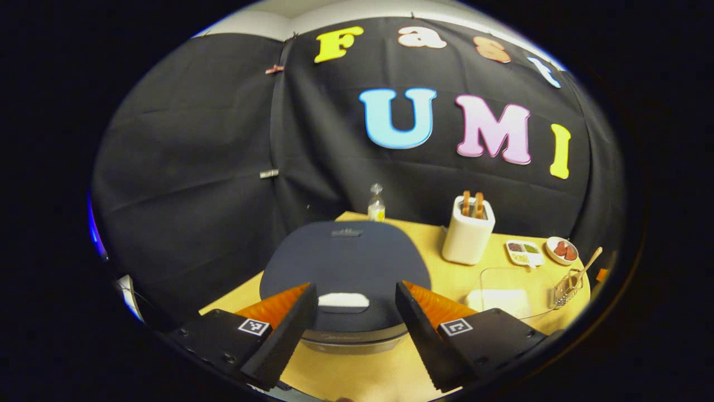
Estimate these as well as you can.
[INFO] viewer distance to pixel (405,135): 66.7 centimeters
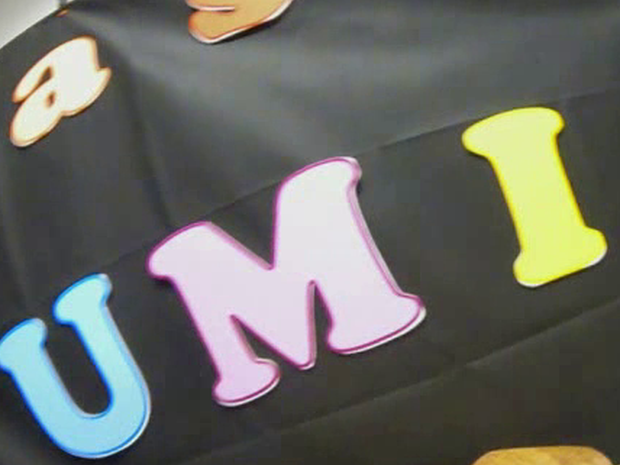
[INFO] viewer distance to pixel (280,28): 81.0 centimeters
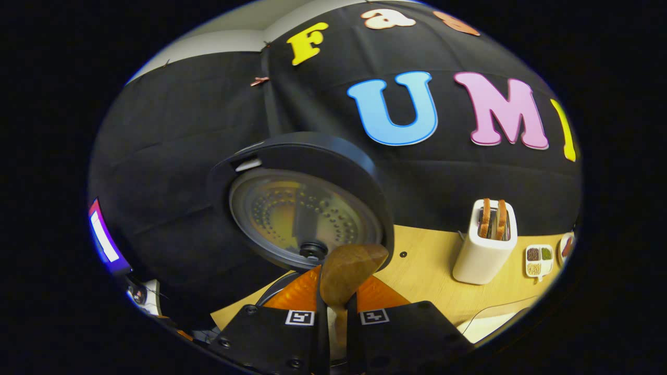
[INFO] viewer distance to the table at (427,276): 35.6 centimeters
